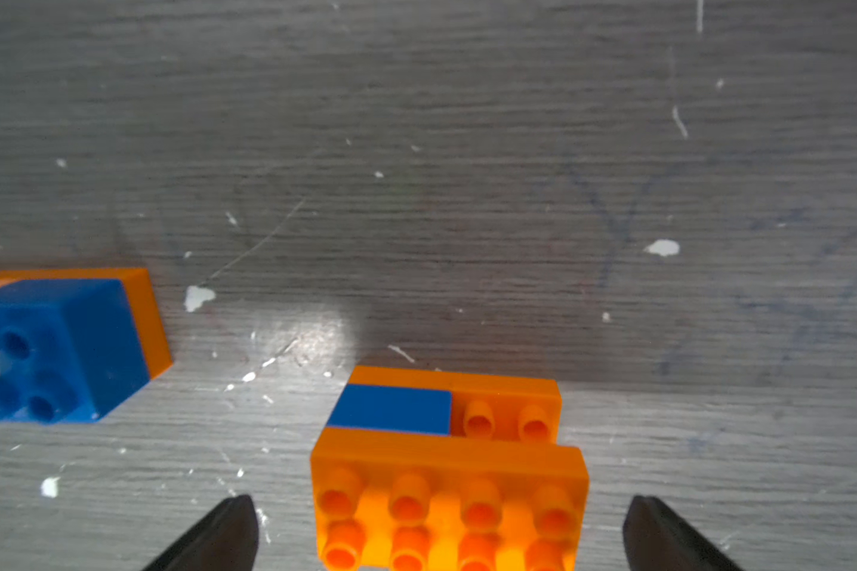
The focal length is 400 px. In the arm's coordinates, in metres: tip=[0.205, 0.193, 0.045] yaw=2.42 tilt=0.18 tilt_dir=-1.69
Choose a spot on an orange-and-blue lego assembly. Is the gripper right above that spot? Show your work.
Orange-and-blue lego assembly: pixel (466, 502)
Spot straight below the gripper: (456, 515)
Gap right in the picture: about 0.004 m
Gap up in the picture: about 0.011 m
Picture right, in the arm's axes = (cos(yaw), sin(yaw)) = (cos(2.42), sin(2.42)) = (-0.751, 0.661)
Picture up, in the arm's axes = (-sin(yaw), cos(yaw)) = (-0.661, -0.751)
Move = gap right * picture right + gap up * picture up = 0.004 * (-0.751, 0.661) + 0.011 * (-0.661, -0.751) = (-0.010, -0.006) m
Goal = tip + move = (0.205, 0.193) + (-0.010, -0.006) = (0.195, 0.187) m
Distance to move = sqrt((-0.010)^2 + (-0.006)^2) = 0.012 m
Lined up (within 0.02 m)? 0.012 < 0.02, so yes
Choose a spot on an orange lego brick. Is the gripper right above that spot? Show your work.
Orange lego brick: pixel (502, 407)
Spot straight below the gripper: (456, 515)
Gap right in the picture: about 0.010 m
Gap up in the picture: about 0.014 m
Picture right, in the arm's axes = (cos(yaw), sin(yaw)) = (cos(2.42), sin(2.42)) = (-0.751, 0.661)
Picture up, in the arm's axes = (-sin(yaw), cos(yaw)) = (-0.661, -0.751)
Move = gap right * picture right + gap up * picture up = 0.010 * (-0.751, 0.661) + 0.014 * (-0.661, -0.751) = (-0.017, -0.004) m
Goal = tip + move = (0.205, 0.193) + (-0.017, -0.004) = (0.188, 0.189) m
Distance to move = sqrt((-0.017)^2 + (-0.004)^2) = 0.017 m
Lined up (within 0.02 m)? 0.017 < 0.02, so yes
